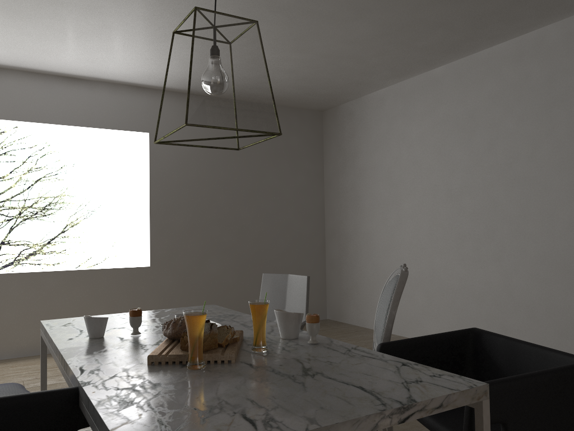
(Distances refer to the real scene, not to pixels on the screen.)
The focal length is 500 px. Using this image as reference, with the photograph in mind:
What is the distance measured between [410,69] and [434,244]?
1.53 m

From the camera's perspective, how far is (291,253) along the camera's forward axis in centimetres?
545

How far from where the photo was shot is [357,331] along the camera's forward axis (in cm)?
487

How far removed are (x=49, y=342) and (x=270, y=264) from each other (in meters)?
3.41

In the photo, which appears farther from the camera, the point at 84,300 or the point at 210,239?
the point at 210,239

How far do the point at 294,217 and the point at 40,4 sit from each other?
127 inches

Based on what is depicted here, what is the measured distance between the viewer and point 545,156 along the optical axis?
344cm

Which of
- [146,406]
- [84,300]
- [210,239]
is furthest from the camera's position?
[210,239]

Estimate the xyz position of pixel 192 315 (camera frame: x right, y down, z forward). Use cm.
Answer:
(-27, 28, 141)

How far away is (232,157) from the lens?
5.13 m

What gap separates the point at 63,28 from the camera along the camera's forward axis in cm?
334

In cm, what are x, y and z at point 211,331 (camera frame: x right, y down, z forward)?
(-24, 36, 154)

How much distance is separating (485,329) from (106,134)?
3858 millimetres

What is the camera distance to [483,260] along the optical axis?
387 centimetres

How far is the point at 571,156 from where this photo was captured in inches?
129

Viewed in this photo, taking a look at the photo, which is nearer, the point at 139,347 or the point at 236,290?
the point at 139,347

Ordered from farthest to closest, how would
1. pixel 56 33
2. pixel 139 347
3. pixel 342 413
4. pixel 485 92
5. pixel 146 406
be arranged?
pixel 485 92
pixel 56 33
pixel 139 347
pixel 146 406
pixel 342 413

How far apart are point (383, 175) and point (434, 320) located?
1.45 meters

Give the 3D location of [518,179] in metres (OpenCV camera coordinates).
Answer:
(1.68, -0.26, 3.62)

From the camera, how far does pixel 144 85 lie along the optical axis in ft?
15.2

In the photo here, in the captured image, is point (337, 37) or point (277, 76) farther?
point (277, 76)

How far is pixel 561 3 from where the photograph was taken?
3096mm

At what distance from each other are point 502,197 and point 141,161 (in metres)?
3.40
